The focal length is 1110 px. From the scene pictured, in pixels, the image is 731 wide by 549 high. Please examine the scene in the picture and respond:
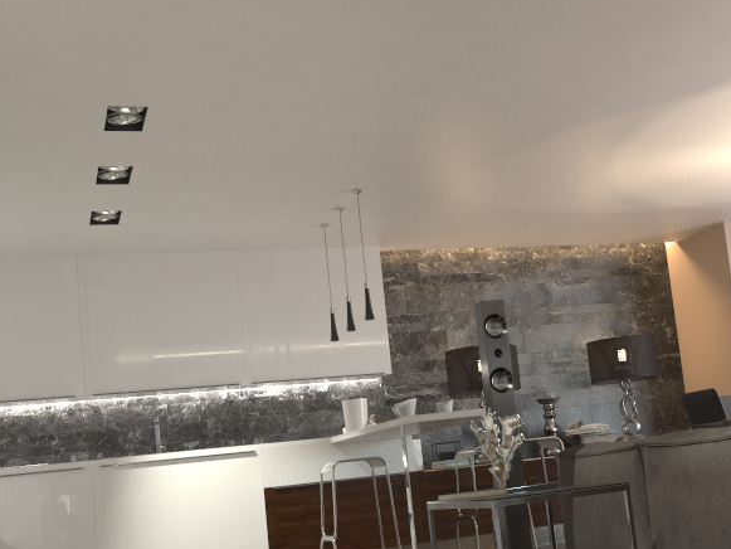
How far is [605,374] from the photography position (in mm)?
9148

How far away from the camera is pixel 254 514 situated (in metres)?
7.94

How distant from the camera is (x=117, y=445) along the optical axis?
333 inches

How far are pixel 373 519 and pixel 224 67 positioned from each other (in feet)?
13.8

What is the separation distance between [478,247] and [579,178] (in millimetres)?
2106

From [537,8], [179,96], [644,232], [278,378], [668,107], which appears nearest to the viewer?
[537,8]

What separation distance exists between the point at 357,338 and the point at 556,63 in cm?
398

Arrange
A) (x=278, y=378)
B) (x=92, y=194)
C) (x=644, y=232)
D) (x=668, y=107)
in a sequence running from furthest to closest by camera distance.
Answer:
1. (x=644, y=232)
2. (x=278, y=378)
3. (x=92, y=194)
4. (x=668, y=107)

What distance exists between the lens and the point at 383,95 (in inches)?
215

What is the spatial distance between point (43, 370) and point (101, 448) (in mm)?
750

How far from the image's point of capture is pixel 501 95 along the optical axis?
18.4 feet

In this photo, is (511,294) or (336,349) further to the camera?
(511,294)

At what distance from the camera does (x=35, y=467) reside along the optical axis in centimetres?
764

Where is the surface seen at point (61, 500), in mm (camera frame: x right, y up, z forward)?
(-2012, -1510, 7635)

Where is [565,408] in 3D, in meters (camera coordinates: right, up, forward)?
(1.74, -1.17, 9.50)

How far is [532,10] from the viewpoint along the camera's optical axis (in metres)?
4.59

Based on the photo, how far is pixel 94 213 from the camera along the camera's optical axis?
7.40 meters

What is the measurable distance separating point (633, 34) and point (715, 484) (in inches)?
104

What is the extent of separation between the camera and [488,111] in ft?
19.1

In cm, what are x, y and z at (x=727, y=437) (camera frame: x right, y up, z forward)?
(97, -44, 287)

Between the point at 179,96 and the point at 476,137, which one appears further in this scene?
the point at 476,137

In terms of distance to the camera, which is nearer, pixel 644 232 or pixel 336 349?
pixel 336 349

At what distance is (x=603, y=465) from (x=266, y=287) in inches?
199
